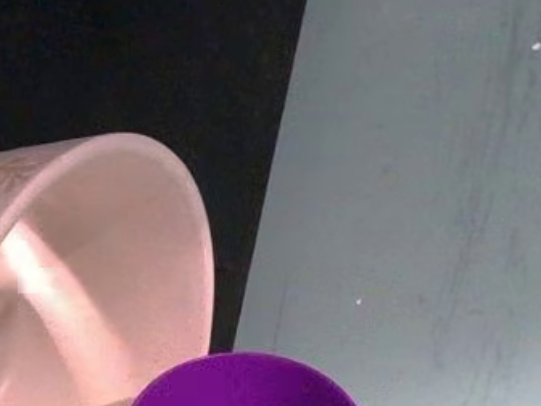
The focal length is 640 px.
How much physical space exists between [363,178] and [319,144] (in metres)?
0.070

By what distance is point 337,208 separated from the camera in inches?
30.75

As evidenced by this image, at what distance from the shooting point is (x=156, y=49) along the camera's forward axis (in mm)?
314

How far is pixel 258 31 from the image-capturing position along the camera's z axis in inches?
17.01

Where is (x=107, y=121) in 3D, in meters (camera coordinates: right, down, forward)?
(-0.074, -0.037, 0.282)

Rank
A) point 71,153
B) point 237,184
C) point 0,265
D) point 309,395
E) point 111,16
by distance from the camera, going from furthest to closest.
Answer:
point 237,184
point 111,16
point 0,265
point 309,395
point 71,153

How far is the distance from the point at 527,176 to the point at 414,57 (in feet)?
0.627

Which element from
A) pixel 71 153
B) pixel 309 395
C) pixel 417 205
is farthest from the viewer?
pixel 417 205

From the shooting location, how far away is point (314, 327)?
76.1 centimetres

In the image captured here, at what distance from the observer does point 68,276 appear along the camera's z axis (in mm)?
220

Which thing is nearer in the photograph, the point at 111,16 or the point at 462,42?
the point at 111,16

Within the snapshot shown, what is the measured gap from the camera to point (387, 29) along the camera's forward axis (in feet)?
2.653

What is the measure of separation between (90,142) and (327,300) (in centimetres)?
64.6

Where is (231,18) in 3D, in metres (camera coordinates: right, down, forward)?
(-0.025, -0.111, 0.390)

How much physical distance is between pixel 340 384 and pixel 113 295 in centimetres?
56.6

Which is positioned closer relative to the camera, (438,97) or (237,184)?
(237,184)

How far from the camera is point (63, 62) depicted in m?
0.245

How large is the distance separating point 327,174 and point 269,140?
31.4 cm

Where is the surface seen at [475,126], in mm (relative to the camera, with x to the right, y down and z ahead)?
(231, -86, 759)

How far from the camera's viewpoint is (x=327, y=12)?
835 mm

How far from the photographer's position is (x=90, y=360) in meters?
0.221

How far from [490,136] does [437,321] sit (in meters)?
0.218

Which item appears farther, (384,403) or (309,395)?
(384,403)
